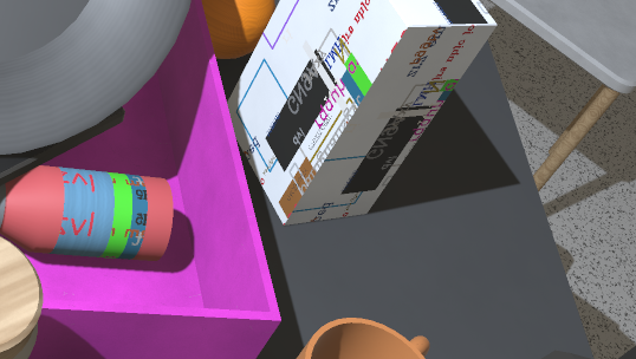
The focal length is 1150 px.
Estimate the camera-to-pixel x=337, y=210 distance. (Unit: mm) 751mm
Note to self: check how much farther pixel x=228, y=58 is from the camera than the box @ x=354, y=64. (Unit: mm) 140mm
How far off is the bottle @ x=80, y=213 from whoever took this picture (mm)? 611mm
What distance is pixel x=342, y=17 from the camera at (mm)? 666mm
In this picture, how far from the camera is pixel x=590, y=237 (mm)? 2455mm
